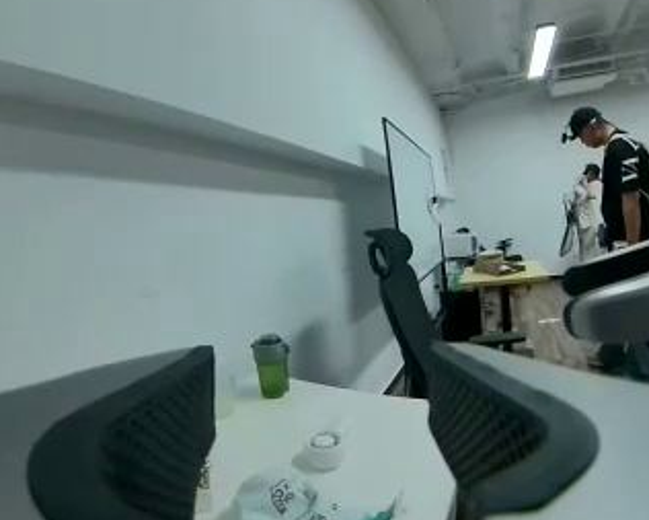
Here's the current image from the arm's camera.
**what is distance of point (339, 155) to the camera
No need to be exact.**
I'd say 125 centimetres.

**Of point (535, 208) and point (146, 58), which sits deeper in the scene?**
Point (535, 208) is further away.

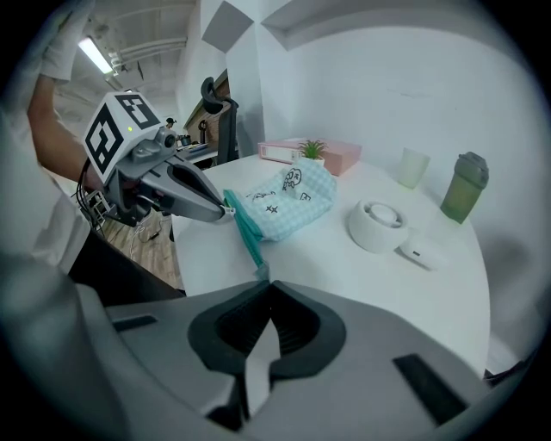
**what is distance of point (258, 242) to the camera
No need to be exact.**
I'd say 16 centimetres.

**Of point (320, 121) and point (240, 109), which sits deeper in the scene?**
Point (240, 109) is further away.

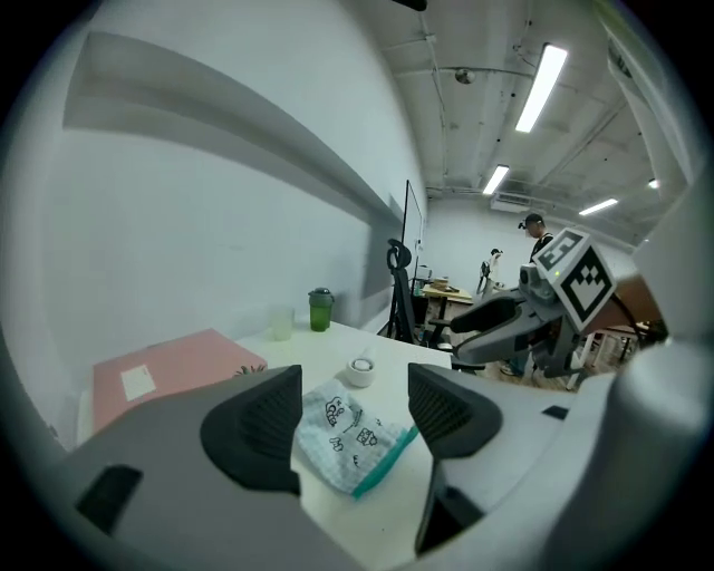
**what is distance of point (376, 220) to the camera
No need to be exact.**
I'd say 147 centimetres.

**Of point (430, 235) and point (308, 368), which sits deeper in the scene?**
Point (430, 235) is further away.

